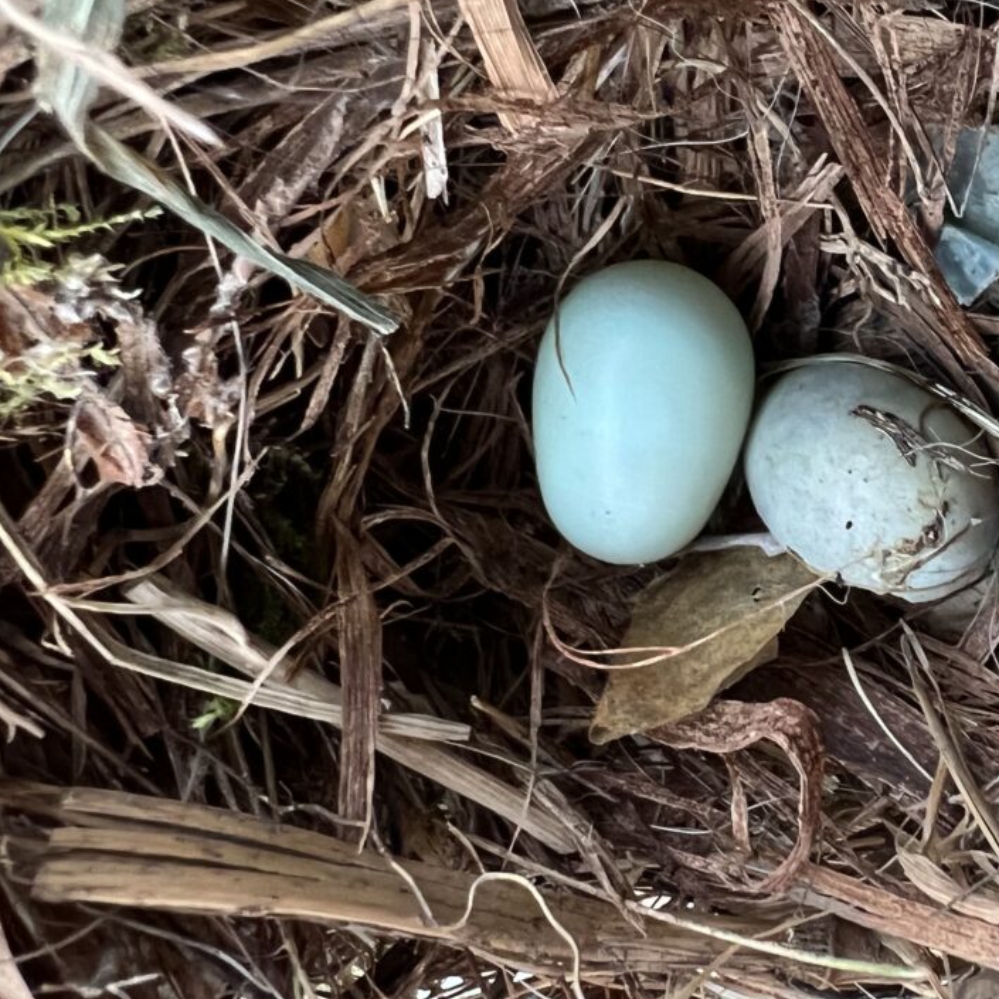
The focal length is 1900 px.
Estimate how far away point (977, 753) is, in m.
0.129
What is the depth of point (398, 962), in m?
0.125
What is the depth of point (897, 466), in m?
0.122
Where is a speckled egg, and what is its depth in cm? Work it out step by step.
Pixel: (875, 479)
Endpoints: (764, 394), (991, 568)
Apparent span = √((991 - 764)² + (568 - 394)²) = 286 px
True span ≈ 1.9 cm
Distance from the camera = focal length × true span / apparent span = 1900 × 1.9 / 286 = 12.6 cm
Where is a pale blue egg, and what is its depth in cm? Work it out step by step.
Pixel: (642, 407)
Endpoints: (615, 563), (665, 264)
Apparent span = √((665 - 615)² + (563 - 264)²) = 303 px
True span ≈ 1.9 cm
Distance from the camera = focal length × true span / apparent span = 1900 × 1.9 / 303 = 11.9 cm
